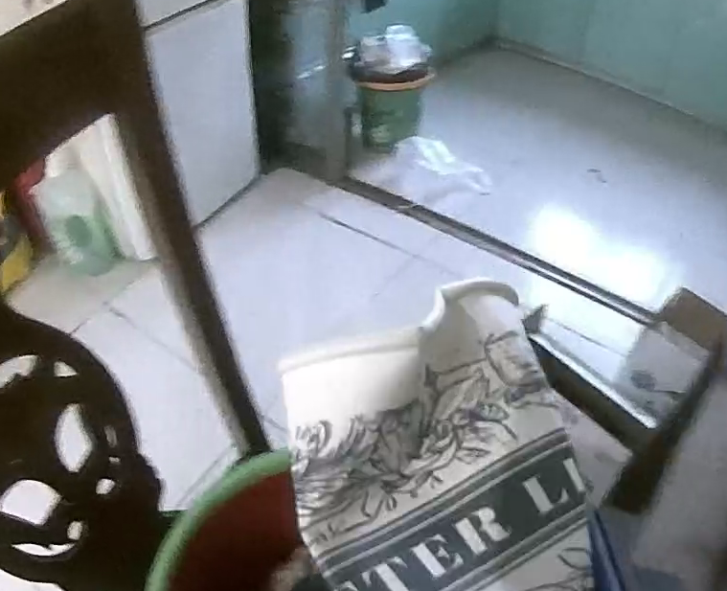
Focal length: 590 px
> What's the depth to the dark carved wooden chair seen at (16, 446)? (Unit: metres)
around 0.33 m
> I'd like the distance from the camera to the crushed paper cup seen at (447, 504). (Unit: metres)
around 0.09 m
> How far is the spot at pixel (607, 120) from me, looking through this camera? (Unit: metres)
around 2.13 m
> How much distance separates the camera from the green-rimmed bin seen at (189, 552)? (Unit: metres)
around 0.35 m
